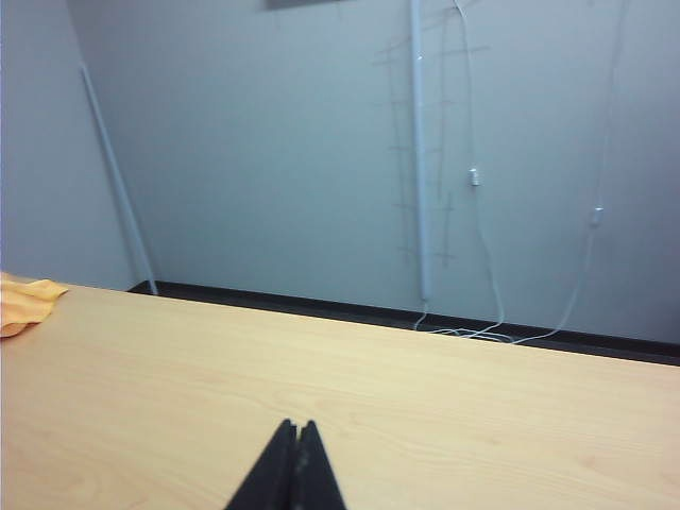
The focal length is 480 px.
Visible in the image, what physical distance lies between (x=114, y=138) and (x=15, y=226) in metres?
0.658

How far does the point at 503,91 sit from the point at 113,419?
1.623m

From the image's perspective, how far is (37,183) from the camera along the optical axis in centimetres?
218.0

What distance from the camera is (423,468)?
1.680 ft

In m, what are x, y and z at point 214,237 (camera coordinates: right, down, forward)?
(-0.696, -0.085, 2.550)

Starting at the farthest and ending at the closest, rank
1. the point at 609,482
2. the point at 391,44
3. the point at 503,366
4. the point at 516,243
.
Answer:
1. the point at 516,243
2. the point at 391,44
3. the point at 503,366
4. the point at 609,482

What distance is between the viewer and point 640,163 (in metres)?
1.670

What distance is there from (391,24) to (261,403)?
5.148ft

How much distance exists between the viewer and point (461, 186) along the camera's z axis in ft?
6.444

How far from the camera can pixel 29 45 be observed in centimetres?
206.6

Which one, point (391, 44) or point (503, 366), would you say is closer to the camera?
point (503, 366)

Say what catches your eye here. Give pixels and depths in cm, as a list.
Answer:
- orange cloth (23, 301): 92.6 cm

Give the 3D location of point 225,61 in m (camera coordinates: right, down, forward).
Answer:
(-0.517, -0.827, 2.084)

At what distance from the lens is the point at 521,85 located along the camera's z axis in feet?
5.627

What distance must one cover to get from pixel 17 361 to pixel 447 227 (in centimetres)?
162.2

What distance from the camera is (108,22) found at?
220.7cm

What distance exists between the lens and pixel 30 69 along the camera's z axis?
2.084m

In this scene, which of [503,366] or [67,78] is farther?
[67,78]
